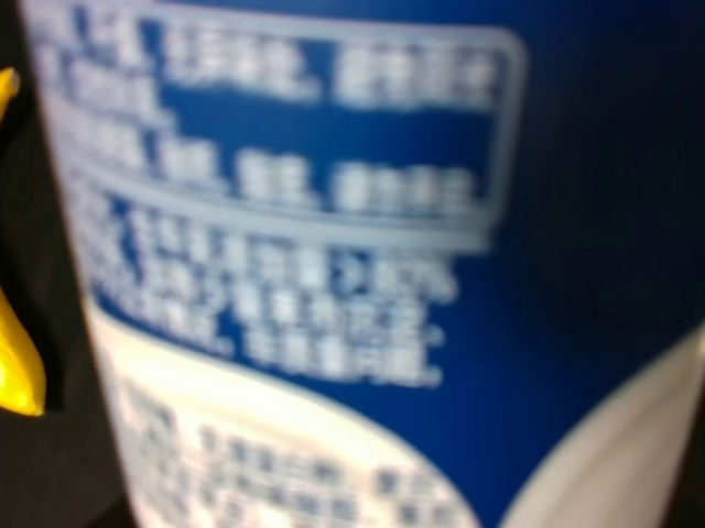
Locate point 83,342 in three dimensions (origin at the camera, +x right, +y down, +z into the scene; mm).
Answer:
(-134, 41, 337)

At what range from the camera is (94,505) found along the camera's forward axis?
311 millimetres

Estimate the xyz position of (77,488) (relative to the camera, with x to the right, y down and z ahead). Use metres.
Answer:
(-0.127, 0.106, 0.314)

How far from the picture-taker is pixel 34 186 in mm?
368

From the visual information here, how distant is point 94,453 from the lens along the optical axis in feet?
1.04

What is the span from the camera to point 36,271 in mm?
352

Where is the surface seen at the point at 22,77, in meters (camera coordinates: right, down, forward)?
(-0.191, -0.106, 0.393)

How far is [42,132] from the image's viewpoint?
0.38 meters

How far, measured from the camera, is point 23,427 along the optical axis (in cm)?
32.6

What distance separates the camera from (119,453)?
0.32 meters

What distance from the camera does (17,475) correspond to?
319 millimetres

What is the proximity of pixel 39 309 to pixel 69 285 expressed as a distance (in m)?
0.02

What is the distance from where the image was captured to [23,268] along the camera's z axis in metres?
0.35

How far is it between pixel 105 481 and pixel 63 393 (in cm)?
4.9
